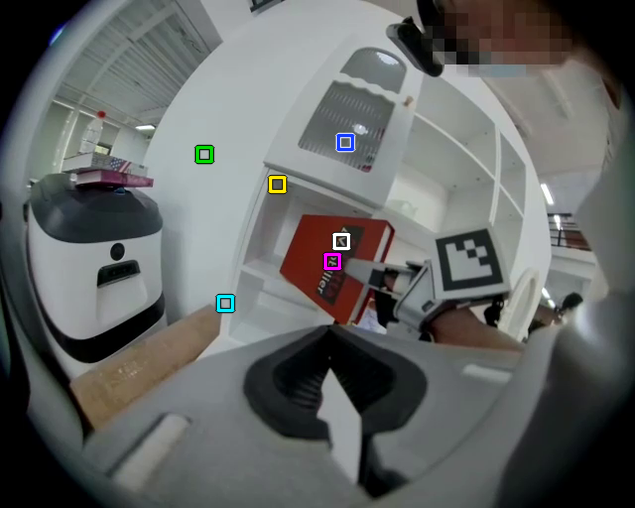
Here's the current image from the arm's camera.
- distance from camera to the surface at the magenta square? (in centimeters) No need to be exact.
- 26cm
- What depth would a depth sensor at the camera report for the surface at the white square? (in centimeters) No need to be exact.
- 26cm
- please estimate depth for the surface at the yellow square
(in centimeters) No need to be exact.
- 37cm
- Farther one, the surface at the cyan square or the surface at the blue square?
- the surface at the cyan square
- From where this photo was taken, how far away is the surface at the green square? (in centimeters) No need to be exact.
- 52cm
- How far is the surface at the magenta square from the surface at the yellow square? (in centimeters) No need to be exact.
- 26cm
